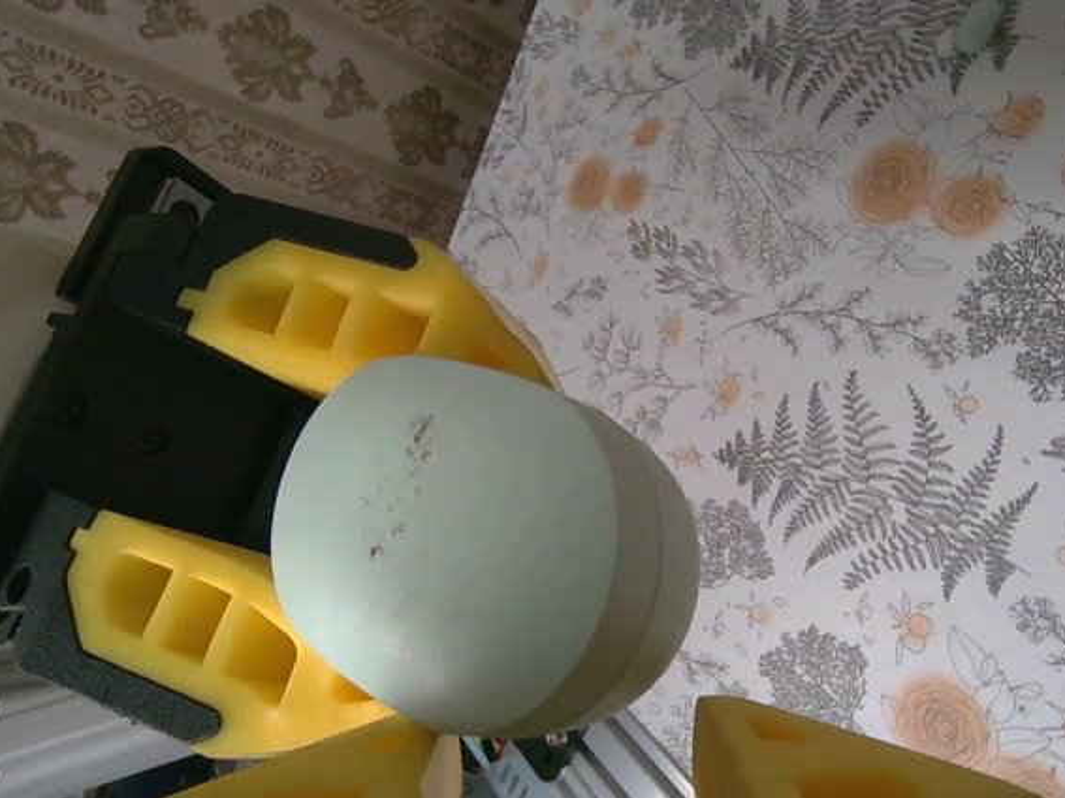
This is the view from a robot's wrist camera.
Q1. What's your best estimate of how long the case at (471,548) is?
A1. Roughly 5.6 cm.

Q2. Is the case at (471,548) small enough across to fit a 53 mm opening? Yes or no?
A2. Yes.

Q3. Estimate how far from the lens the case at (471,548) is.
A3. Roughly 7.5 cm.

